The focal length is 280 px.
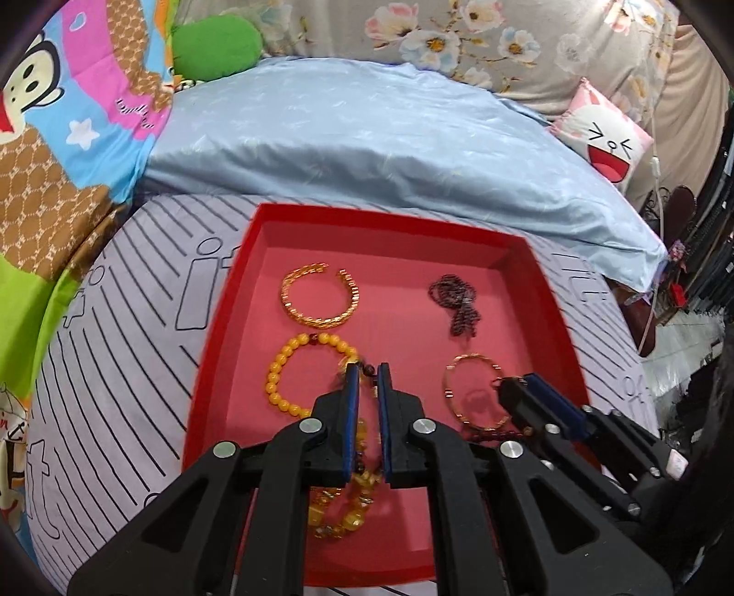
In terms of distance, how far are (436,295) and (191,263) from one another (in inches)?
8.83

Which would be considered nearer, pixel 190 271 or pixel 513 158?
pixel 190 271

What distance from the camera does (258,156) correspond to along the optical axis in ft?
1.02

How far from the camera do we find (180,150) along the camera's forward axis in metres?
0.29

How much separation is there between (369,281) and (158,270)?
0.20 m

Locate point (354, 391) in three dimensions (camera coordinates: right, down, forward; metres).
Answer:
(-0.005, 0.034, 0.099)

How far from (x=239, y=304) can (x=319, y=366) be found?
2.75 inches

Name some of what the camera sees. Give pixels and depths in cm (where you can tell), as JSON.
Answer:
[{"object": "red tray", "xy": [220, 330], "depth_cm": 14.9}, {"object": "bunched dark bead strand", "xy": [457, 307]}, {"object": "blue-sheeted bed", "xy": [390, 138], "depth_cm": 35.8}, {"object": "gold cuff", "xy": [319, 296], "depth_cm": 21.9}, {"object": "green cushion", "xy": [216, 46]}, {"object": "yellow bead bracelet", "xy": [276, 370]}]

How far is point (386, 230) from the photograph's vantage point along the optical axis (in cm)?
23.0

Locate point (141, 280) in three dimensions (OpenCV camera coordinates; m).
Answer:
(-0.211, -0.016, 0.202)

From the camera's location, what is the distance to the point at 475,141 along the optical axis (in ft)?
1.41

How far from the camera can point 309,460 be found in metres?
0.07

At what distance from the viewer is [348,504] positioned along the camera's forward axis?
0.13 m

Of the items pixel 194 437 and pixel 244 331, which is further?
pixel 244 331

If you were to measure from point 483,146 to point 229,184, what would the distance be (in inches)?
16.63

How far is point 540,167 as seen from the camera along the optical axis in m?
0.44

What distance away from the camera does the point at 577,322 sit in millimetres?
247

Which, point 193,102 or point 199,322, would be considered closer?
point 199,322
